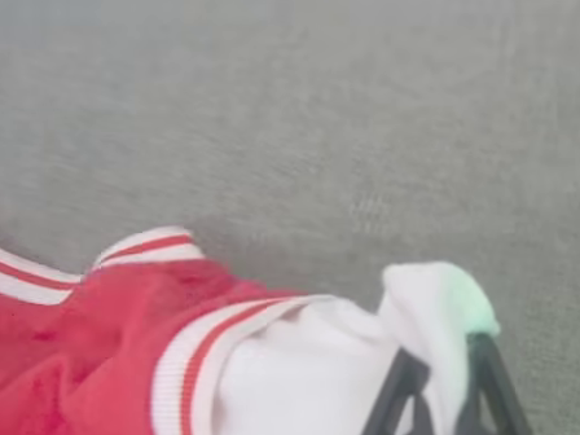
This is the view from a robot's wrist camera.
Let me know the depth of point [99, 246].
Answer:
10.8 inches
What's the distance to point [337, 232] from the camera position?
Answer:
9.4 inches
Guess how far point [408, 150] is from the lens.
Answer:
9.5 inches
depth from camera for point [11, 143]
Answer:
12.4 inches
